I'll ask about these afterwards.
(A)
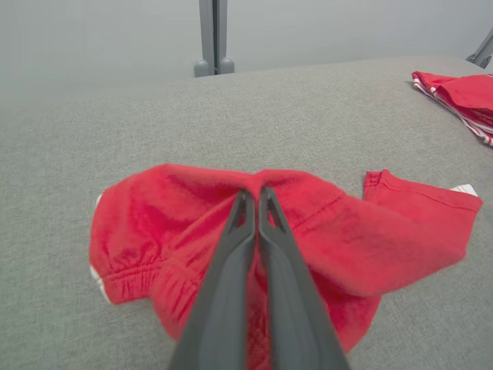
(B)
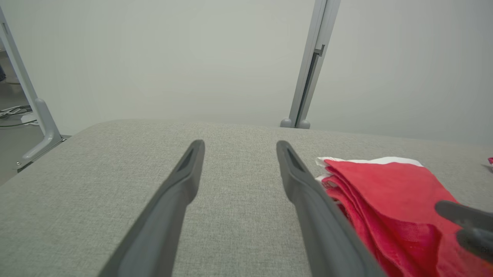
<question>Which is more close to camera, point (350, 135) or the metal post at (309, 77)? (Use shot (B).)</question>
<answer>point (350, 135)</answer>
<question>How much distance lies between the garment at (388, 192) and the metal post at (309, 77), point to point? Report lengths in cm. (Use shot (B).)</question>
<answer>54.1</answer>
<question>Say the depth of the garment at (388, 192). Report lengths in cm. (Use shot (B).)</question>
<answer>16.4</answer>
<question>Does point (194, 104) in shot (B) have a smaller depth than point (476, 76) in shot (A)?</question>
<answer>No</answer>
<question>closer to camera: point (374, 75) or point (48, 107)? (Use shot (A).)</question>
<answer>point (48, 107)</answer>
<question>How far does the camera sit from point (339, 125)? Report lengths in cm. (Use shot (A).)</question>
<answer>31.7</answer>
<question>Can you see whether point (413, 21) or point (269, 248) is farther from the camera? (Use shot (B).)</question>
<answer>point (413, 21)</answer>
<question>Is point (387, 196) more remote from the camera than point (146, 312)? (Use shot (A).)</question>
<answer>Yes</answer>
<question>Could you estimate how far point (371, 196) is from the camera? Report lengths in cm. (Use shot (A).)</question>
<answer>24.3</answer>
